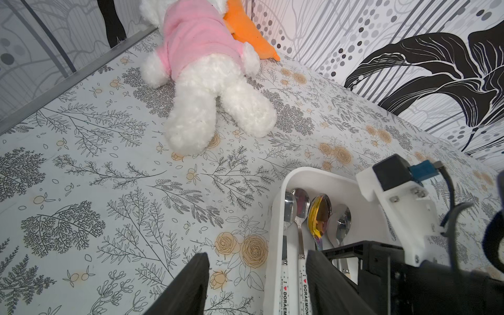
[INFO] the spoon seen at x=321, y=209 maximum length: 0.063 m.
